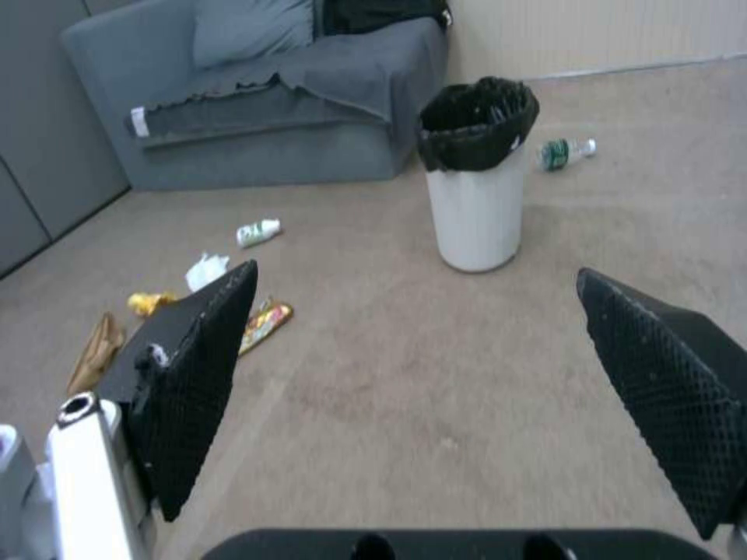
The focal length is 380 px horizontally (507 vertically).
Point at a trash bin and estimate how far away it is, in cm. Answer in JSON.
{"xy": [465, 208], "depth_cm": 80.7}
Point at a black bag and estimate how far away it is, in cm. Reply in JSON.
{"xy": [478, 110], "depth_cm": 90.4}
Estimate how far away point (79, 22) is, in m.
1.63
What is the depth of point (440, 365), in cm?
72.6
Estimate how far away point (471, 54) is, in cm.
172.2
